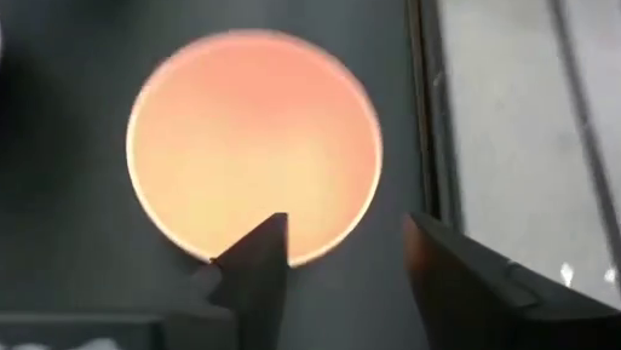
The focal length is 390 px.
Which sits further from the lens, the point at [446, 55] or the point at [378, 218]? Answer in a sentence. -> Comparing the point at [446, 55] and the point at [378, 218], the more distant object is the point at [446, 55].
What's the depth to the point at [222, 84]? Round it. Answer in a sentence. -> The estimated depth of the point at [222, 84] from the camera is 0.28 meters.
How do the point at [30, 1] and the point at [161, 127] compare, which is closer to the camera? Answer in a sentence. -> Between the point at [30, 1] and the point at [161, 127], the one that comes first in depth is the point at [161, 127].
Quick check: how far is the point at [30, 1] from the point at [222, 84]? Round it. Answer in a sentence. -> The direct distance between the point at [30, 1] and the point at [222, 84] works out to 0.18 meters.
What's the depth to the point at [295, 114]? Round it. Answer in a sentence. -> The distance between the lens and the point at [295, 114] is 0.29 meters.
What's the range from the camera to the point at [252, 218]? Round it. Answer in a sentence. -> The estimated depth of the point at [252, 218] from the camera is 0.27 meters.
